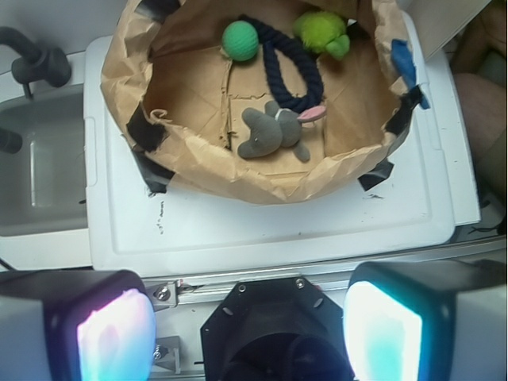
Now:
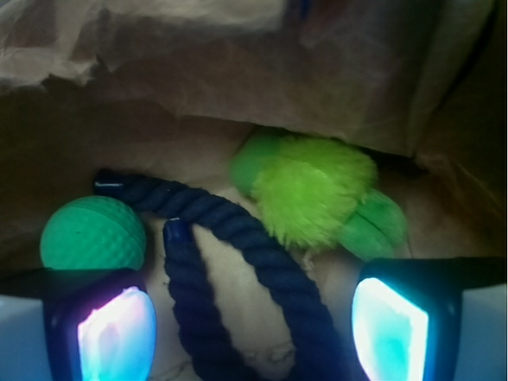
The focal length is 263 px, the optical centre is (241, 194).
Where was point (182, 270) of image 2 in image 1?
[270, 58]
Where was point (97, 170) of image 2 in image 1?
[241, 14]
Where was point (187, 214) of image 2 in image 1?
[274, 40]
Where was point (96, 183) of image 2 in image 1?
[240, 20]
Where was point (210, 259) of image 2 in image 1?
[279, 60]
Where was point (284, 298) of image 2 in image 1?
[306, 71]
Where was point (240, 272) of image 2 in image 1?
[290, 66]
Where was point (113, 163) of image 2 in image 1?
[248, 13]
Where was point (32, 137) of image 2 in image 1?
out of view
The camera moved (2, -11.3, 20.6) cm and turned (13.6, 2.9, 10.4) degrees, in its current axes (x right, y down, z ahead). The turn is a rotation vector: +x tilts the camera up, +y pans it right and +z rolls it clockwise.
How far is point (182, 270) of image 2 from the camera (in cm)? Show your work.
Match in image 1: (270, 58)
Lens distortion: small
With the camera's turn undone = (270, 58) rotated by (-13.6, -2.9, -10.4) degrees = (237, 128)
Parallax in y = 128 − 270 = -142 px
Pixels from centre = 128 − 194 = -66 px
Depth = (focal length × move down − pixels from centre × move ahead) ÷ parallax = (263 × (-11.3) − (-66) × 20.6) ÷ (-142) = (-2971.9 − (-1359.6)) ÷ (-142) = -1612.3 ÷ (-142) = 11.4 cm
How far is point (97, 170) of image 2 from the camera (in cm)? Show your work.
Match in image 1: (241, 14)
Lens distortion: too large to triangulate
Depth by eye ≈ 11.5 cm
